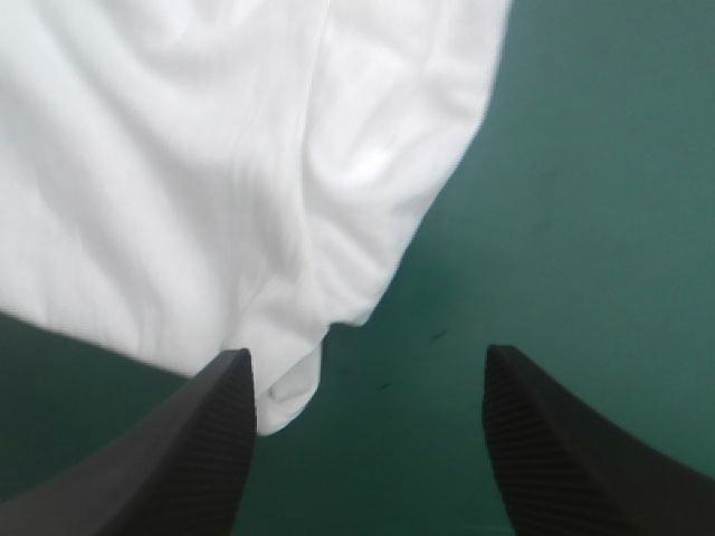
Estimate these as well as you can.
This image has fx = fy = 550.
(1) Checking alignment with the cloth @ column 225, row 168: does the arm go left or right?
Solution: left
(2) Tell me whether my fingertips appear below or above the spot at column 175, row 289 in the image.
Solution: below
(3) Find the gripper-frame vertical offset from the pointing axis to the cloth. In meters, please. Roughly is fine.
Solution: 0.02 up
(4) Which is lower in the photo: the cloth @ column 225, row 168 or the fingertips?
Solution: the fingertips
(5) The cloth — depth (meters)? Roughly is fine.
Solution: 0.23
